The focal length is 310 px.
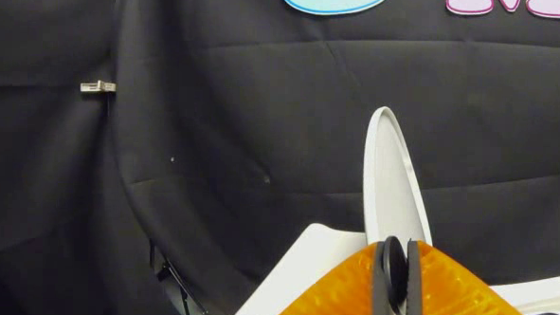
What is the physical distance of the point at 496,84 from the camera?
21.89 inches

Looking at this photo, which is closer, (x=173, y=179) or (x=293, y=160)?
(x=293, y=160)

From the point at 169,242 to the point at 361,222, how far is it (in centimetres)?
61.7

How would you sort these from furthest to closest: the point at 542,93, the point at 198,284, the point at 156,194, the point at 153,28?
the point at 198,284
the point at 156,194
the point at 153,28
the point at 542,93

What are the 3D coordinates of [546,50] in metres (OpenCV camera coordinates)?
(0.605, -0.286, 0.486)

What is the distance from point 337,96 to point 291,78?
119 mm

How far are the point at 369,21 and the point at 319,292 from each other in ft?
2.22

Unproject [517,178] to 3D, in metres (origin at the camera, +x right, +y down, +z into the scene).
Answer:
(0.560, 0.078, 0.589)

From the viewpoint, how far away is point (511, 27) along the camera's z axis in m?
0.51

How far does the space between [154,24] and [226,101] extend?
1.184 ft

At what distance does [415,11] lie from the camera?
1.889 ft

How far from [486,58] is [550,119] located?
0.798 feet

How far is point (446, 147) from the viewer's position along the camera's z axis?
2.069 ft

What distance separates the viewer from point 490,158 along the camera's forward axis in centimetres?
60.2

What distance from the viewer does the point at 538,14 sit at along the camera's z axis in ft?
1.53

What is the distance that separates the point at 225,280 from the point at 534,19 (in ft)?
4.03

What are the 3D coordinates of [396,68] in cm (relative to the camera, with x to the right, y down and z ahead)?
(25.0, -22.6, 62.4)

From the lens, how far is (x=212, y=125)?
797mm

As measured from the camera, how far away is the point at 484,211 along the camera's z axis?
25.07 inches

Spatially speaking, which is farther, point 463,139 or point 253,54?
point 253,54

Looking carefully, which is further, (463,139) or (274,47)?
(274,47)

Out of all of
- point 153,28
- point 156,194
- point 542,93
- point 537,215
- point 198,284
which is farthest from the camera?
point 198,284

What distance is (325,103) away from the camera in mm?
691
